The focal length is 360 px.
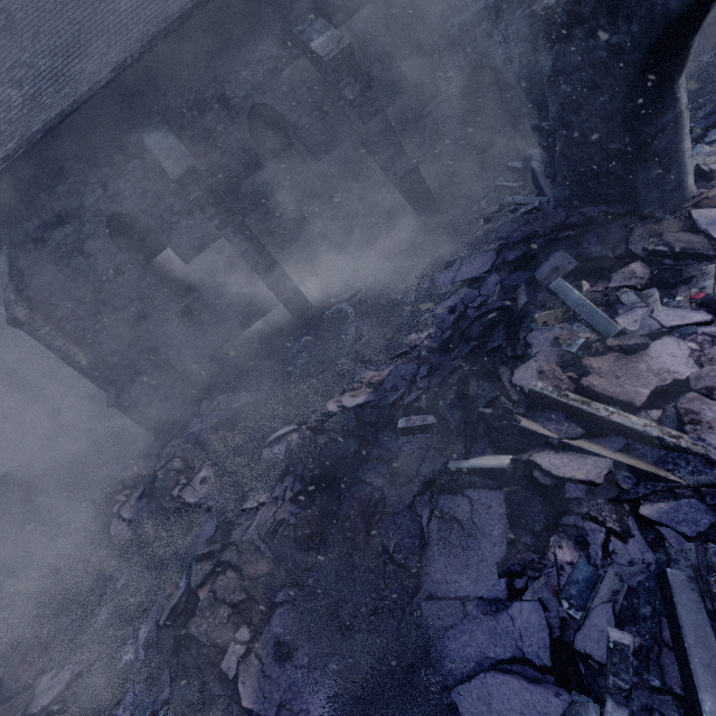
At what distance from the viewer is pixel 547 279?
5.67 metres

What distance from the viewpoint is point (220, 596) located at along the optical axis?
15.3 ft

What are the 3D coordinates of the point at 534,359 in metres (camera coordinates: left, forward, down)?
(-2.22, 4.52, 0.02)

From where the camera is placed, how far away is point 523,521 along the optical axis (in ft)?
11.9

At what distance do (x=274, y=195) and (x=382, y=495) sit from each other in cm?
828

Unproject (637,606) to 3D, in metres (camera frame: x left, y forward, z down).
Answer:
(-2.28, 2.93, 2.04)

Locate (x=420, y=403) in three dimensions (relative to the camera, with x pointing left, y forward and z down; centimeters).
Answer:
(-94, 543, 69)

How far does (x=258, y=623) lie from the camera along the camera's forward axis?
438 cm

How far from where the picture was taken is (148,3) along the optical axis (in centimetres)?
764

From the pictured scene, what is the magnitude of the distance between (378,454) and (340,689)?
2.51 metres

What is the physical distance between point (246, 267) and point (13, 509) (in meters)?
11.5

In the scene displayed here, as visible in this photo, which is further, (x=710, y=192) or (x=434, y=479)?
(x=710, y=192)

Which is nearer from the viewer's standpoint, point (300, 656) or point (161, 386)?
point (300, 656)

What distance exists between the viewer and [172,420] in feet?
33.4

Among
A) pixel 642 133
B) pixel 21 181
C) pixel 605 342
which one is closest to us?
pixel 605 342

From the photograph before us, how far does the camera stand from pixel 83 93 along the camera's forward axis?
724cm

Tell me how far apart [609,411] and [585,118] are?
4.48 m

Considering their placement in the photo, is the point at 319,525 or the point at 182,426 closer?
the point at 319,525

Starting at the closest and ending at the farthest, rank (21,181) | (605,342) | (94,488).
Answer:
(605,342)
(21,181)
(94,488)

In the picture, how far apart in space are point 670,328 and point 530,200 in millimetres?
4998

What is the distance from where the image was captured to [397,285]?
9281mm

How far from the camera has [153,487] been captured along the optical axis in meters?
7.86

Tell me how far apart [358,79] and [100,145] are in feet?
19.9
